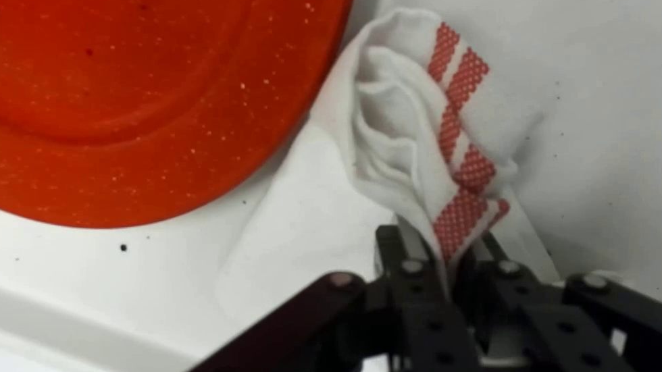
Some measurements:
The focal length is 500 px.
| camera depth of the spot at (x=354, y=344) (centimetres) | 12 |
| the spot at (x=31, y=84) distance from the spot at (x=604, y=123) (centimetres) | 24 |
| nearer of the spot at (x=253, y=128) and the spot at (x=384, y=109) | spot at (x=384, y=109) |
